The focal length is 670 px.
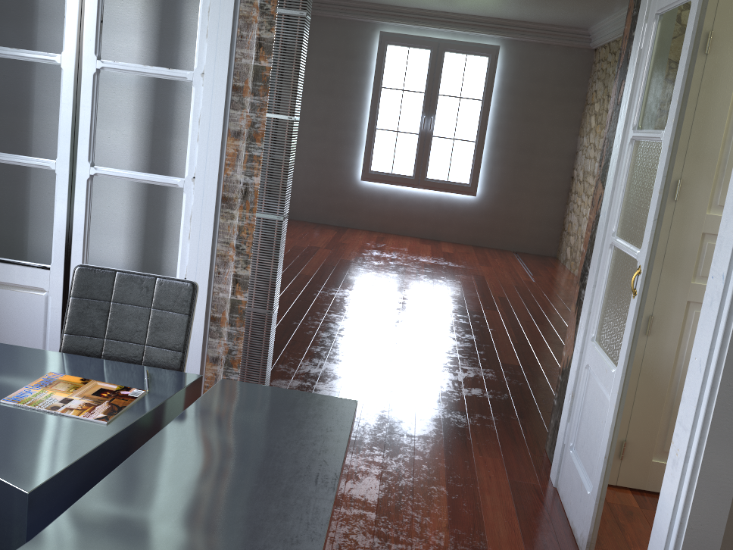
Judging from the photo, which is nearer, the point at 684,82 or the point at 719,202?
the point at 684,82

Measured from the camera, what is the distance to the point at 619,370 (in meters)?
2.45

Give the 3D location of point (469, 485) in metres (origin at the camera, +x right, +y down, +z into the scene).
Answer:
(0.45, 0.93, 3.02)

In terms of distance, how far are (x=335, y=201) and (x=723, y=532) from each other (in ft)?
25.5

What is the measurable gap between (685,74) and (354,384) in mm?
2462

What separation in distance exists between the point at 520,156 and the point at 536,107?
0.68 meters

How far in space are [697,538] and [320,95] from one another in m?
7.96

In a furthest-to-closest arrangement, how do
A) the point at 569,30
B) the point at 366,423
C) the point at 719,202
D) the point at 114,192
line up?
1. the point at 569,30
2. the point at 366,423
3. the point at 114,192
4. the point at 719,202

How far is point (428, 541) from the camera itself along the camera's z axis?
259 centimetres

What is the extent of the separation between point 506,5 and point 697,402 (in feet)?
22.2

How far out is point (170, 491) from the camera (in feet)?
4.97

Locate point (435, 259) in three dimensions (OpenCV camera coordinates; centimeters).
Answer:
(82, -19, 793)

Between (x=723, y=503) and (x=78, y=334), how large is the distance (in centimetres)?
199

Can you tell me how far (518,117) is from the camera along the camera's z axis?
884cm

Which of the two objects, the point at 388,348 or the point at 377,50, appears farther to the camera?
the point at 377,50

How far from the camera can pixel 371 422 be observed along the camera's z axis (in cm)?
350

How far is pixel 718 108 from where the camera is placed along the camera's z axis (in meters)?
2.77

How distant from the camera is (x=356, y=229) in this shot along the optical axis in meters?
9.30

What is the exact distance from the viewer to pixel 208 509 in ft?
4.82

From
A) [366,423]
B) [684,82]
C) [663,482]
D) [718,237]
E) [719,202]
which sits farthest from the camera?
[366,423]

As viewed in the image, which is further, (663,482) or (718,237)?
(663,482)

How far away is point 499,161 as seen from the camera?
8993 mm

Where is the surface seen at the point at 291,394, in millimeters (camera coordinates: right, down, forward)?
(-231, 367, 2099)
